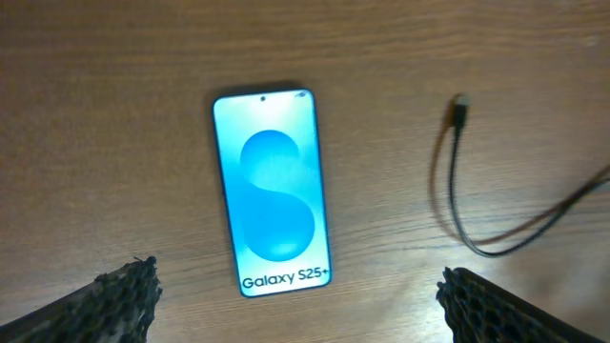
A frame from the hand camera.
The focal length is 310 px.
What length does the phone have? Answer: 0.156m
